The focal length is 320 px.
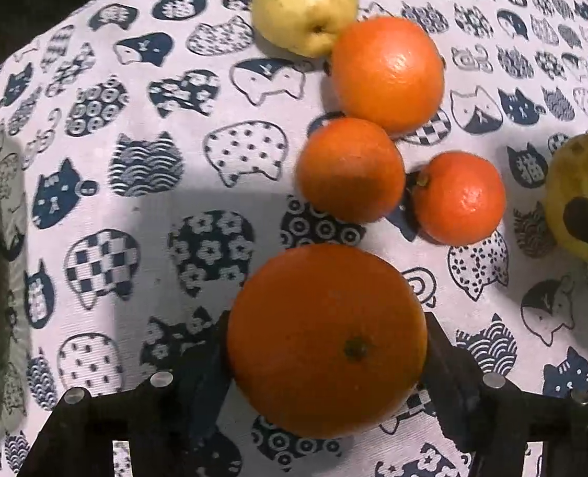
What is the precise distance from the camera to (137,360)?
0.114 metres

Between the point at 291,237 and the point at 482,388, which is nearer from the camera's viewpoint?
the point at 482,388

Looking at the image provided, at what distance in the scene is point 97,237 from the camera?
0.128 m

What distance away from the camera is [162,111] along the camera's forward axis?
0.149 metres

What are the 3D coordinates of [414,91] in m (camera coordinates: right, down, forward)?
(0.051, -0.063, 0.120)

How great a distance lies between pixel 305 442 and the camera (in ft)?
0.396

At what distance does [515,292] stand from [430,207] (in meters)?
0.077

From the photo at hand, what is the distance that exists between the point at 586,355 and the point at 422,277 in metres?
0.121

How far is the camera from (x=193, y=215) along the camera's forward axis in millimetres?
142

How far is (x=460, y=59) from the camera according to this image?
0.183m

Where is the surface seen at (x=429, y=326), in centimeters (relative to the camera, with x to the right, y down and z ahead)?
(4.4, 2.9, 9.5)

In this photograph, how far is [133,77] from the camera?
14.8 centimetres

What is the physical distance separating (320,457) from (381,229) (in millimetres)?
112

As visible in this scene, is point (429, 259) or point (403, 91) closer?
point (403, 91)

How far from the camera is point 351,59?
121 mm

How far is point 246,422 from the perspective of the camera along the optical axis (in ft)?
0.397

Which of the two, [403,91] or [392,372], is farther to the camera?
[403,91]

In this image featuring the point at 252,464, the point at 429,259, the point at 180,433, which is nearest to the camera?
the point at 180,433

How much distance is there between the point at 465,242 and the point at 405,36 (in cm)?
9.7

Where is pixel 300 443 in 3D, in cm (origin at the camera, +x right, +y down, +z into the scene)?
(0.1, 9.0, 12.0)

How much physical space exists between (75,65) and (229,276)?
17.0 cm

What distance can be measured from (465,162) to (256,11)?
5.19 inches

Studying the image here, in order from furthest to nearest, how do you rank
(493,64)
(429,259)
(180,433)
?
1. (493,64)
2. (429,259)
3. (180,433)
